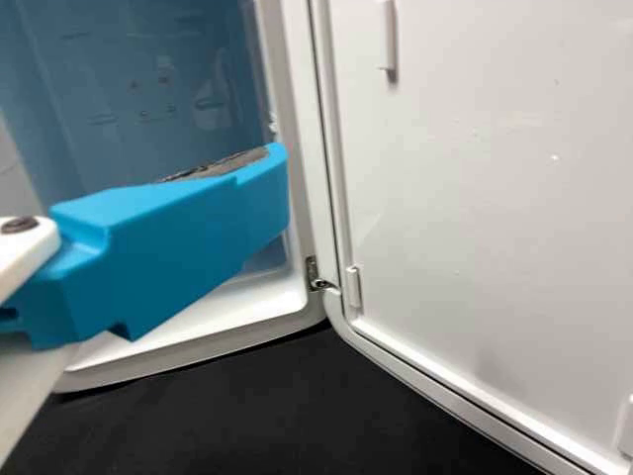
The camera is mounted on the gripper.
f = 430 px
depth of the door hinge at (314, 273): 37.0 cm
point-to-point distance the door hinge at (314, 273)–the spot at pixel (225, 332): 9.3 cm
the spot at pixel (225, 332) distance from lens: 37.5 cm
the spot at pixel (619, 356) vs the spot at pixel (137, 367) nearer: The spot at pixel (619, 356)
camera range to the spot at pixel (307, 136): 30.7 cm
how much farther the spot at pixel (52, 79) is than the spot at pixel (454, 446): 15.8 cm
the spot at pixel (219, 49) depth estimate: 47.0 cm
